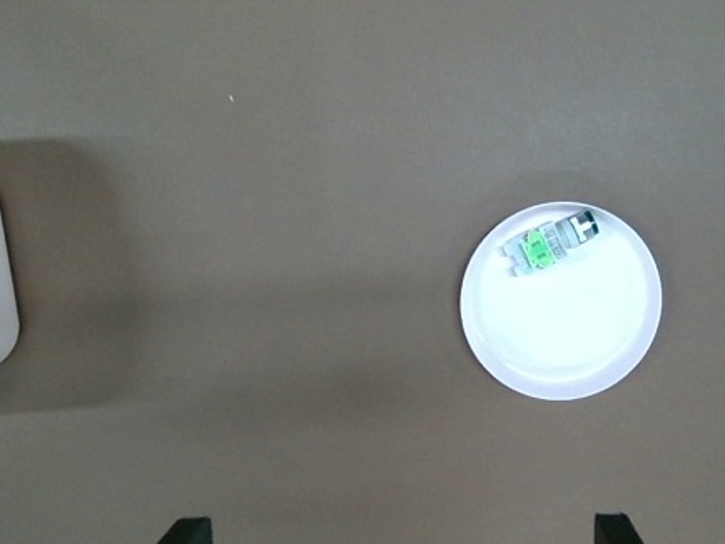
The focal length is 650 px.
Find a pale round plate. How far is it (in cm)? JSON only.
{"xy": [560, 332], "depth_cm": 61.1}
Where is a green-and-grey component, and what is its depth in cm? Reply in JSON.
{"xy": [537, 249], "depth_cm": 57.1}
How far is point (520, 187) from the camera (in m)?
0.594
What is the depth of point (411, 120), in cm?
58.7
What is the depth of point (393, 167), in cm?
59.3
